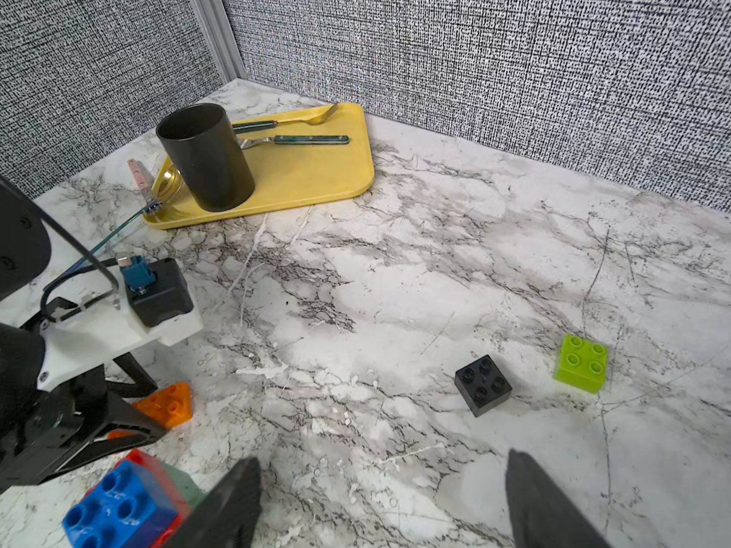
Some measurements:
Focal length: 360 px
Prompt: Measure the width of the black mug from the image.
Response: Around 7.4 centimetres.

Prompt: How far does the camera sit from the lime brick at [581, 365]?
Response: Around 27.7 centimetres.

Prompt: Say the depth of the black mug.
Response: Around 39.7 centimetres.

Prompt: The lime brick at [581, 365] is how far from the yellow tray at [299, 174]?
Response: Around 40.3 centimetres.

